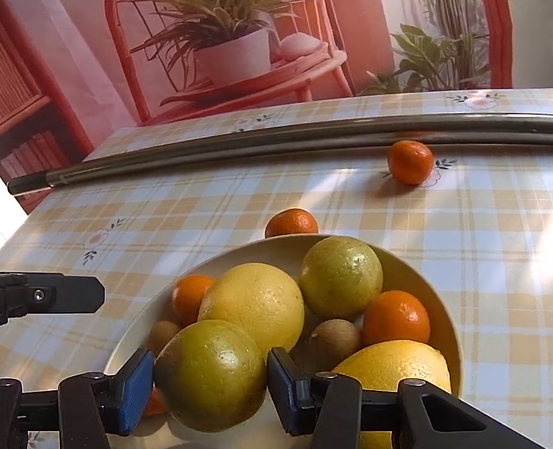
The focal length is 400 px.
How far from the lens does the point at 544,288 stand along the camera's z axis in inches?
8.12

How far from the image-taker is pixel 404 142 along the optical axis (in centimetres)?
31.0

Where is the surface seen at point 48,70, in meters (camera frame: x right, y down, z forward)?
(-0.391, -0.287, 0.598)

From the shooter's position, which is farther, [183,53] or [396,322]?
[183,53]

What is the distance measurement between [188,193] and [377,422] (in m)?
0.349

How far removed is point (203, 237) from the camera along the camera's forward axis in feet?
1.107

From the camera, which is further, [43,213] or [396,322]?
[43,213]

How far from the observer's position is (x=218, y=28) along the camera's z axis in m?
0.658

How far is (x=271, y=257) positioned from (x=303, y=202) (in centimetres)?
8.8

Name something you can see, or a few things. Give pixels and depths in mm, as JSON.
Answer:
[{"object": "metal pole", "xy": [283, 134], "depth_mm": 391}, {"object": "bowl", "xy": [441, 314], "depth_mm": 187}]

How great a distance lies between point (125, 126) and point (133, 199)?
1.120 feet

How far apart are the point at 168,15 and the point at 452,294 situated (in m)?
0.634

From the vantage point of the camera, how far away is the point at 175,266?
318mm

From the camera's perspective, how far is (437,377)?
0.142 m

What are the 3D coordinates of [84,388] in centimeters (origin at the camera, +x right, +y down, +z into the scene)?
(-4.5, 3.9, 8.2)

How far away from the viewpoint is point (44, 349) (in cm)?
28.0

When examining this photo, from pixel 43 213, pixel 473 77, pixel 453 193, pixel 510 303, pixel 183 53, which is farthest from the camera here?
pixel 473 77

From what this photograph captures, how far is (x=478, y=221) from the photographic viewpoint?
0.264m
